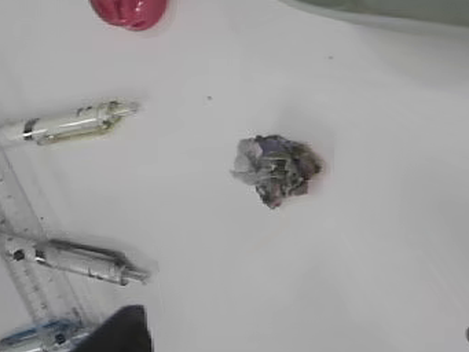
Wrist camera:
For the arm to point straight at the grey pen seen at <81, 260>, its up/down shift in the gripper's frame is 0.115m down.
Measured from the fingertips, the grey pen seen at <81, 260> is 0.275m away.
